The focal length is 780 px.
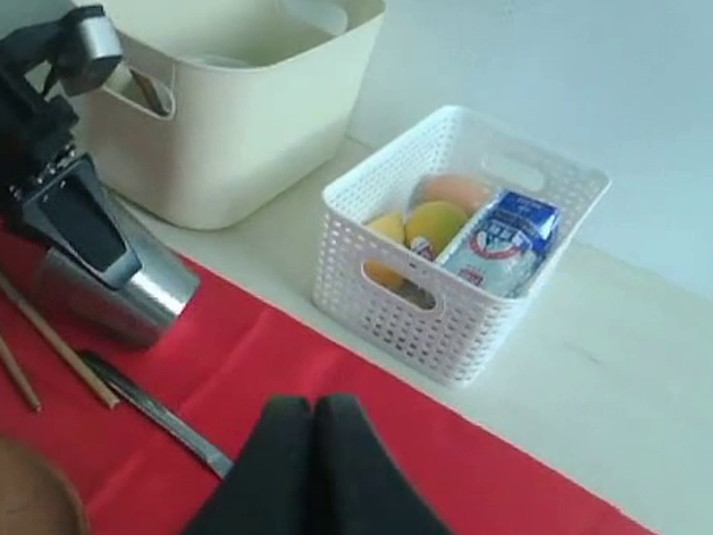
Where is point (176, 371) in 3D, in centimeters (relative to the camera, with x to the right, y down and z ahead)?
(-11.0, 6.4, 47.6)

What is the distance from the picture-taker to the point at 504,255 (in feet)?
1.75

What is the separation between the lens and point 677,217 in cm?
64.9

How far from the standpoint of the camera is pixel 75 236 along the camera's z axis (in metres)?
0.42

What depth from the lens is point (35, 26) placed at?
0.40 meters

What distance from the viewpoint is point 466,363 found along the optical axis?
0.51 metres

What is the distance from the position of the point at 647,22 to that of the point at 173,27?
384mm

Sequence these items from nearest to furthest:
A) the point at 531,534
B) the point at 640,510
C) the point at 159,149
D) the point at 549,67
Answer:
the point at 531,534, the point at 640,510, the point at 159,149, the point at 549,67

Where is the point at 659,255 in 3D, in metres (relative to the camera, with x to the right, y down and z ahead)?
(0.252, -0.011, 0.673)

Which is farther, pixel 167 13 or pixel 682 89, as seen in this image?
pixel 167 13

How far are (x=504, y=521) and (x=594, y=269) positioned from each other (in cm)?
29.1

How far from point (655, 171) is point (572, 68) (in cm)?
10.5

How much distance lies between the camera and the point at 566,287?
25.42 inches

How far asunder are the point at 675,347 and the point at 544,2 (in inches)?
11.13

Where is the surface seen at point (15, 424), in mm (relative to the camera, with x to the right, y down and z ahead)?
(-187, 86, 424)

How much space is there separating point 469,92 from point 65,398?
1.377 ft

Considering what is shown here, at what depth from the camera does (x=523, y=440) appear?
1.667 ft

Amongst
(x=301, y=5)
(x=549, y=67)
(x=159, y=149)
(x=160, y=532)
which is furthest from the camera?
(x=301, y=5)

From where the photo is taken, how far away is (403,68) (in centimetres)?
69.7

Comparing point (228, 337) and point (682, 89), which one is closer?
point (228, 337)

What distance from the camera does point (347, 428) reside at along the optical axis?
10.4 cm

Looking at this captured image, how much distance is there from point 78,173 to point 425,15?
0.37 meters

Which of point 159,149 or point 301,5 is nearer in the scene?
point 159,149
